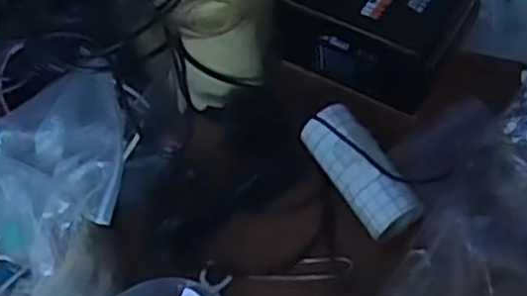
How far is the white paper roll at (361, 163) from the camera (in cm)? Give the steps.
Opposite edges: (317, 112), (404, 229)
True size ≈ 10.8 cm
Apparent size = √((404 − 317)² + (229 − 112)²) = 146 px
Focal length ≈ 750 px
Depth = focal length × true size ÷ apparent size = 750 × 10.8 ÷ 146 = 55.5 cm
